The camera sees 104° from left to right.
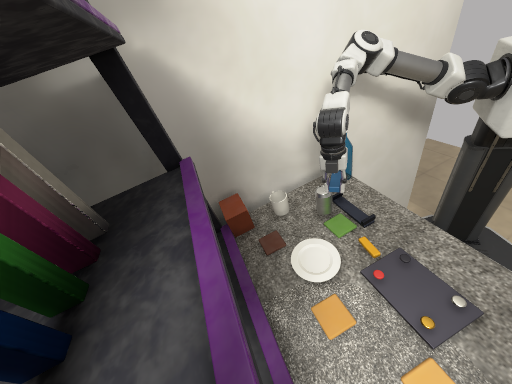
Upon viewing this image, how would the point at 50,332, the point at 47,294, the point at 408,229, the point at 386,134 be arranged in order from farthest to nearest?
the point at 386,134
the point at 408,229
the point at 47,294
the point at 50,332

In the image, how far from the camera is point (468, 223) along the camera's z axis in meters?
1.136

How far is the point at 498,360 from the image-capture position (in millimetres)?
426

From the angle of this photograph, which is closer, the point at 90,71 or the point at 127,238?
the point at 127,238

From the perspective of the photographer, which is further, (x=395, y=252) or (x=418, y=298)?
(x=395, y=252)

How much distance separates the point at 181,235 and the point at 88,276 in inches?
7.74

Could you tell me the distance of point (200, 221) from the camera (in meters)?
0.398

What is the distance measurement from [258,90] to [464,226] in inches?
55.20

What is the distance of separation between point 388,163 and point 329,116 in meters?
1.031

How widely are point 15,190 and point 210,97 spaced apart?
551mm

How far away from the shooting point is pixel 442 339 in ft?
1.517

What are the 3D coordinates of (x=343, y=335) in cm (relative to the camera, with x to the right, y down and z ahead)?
(23.3, 38.3, 52.9)

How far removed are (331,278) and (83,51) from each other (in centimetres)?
84.0

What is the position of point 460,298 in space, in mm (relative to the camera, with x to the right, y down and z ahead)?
(509, 265, 494)

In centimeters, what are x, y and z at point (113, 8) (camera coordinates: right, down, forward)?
(-36.7, -47.2, 51.1)

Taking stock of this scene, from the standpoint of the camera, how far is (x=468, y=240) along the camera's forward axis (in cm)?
121.0

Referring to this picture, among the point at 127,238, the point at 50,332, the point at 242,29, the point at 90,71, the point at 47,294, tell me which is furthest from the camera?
the point at 242,29

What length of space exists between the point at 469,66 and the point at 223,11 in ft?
2.577

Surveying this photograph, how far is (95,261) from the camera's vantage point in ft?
1.369

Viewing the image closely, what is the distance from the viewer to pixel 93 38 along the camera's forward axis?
0.310 meters

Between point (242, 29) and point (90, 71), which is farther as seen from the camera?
point (242, 29)

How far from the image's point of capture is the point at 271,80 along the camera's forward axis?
745mm

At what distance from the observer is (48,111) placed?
0.564 meters
